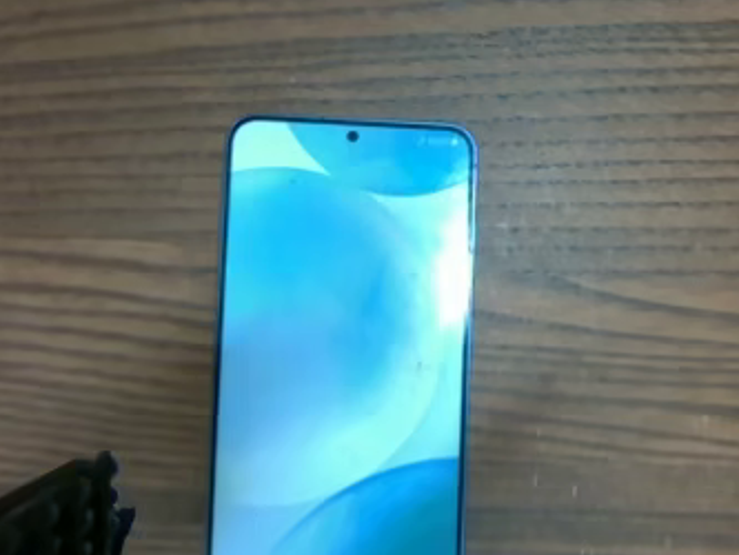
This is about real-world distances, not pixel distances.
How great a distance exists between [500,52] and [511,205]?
0.05 m

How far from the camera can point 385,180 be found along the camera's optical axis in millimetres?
218

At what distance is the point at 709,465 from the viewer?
0.22 metres

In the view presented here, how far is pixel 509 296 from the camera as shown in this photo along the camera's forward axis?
22.6 cm

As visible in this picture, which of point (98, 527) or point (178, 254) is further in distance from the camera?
point (178, 254)

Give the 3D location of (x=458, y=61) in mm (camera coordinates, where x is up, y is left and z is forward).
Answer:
(70, -29, 228)

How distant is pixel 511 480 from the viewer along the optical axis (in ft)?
0.74

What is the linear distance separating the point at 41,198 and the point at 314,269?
85mm

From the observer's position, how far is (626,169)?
0.23m

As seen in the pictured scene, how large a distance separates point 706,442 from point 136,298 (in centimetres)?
18.5

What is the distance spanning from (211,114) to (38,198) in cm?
5.7

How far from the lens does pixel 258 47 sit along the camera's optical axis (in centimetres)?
22.9

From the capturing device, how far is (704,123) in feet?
0.74

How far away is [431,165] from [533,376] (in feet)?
0.24

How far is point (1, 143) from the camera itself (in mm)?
231

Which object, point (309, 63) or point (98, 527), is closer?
point (98, 527)

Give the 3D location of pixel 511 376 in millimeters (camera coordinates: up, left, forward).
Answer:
(-31, -45, 226)

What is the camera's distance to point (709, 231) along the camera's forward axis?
225mm

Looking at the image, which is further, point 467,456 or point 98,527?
point 467,456

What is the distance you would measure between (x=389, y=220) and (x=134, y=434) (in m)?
0.10

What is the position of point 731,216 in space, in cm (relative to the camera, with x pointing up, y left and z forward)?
(2.0, -12.0, 22.4)
